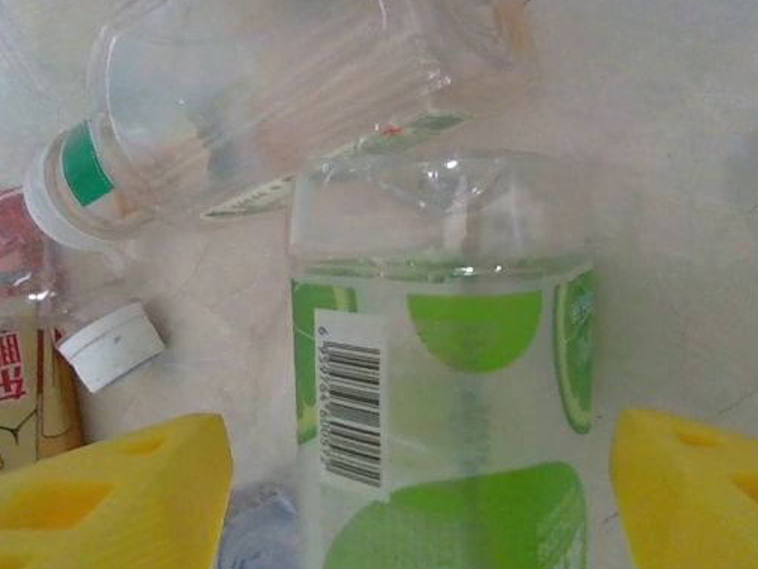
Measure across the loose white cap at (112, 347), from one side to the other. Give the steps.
True span ≈ 2.1 cm
Edges: (96, 320), (127, 371)
Span in pixels = √((127 − 96)² + (371 − 320)²) = 60 px
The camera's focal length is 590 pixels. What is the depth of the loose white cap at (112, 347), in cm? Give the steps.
Distance = focal length × true span ÷ span in pixels = 590 × 2.1 ÷ 60 = 20.6 cm
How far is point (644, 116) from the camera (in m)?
0.134
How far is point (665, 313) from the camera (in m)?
0.134
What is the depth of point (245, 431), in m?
0.210
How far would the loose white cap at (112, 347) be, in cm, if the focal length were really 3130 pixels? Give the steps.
Distance = focal length × true span ÷ span in pixels = 3130 × 2.1 ÷ 60 = 109.5 cm
